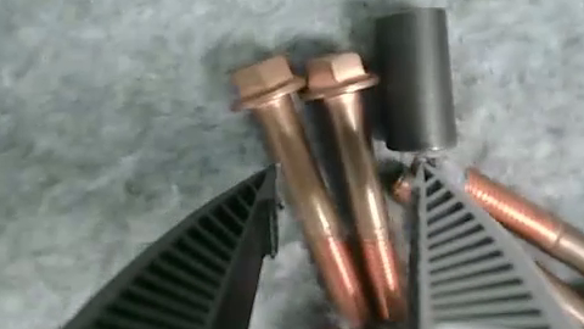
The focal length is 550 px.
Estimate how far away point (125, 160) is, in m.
0.143
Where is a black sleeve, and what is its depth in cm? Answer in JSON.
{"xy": [413, 81], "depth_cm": 12.9}
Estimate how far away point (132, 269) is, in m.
0.097
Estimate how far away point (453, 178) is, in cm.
13.9
